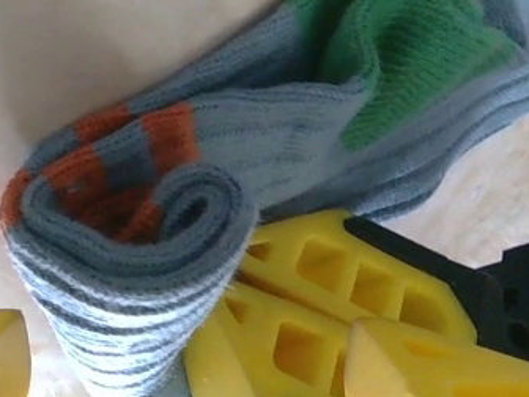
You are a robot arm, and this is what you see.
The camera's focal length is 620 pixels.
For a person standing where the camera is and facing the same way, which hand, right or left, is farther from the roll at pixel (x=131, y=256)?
right

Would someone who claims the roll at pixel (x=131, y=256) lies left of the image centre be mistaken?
no

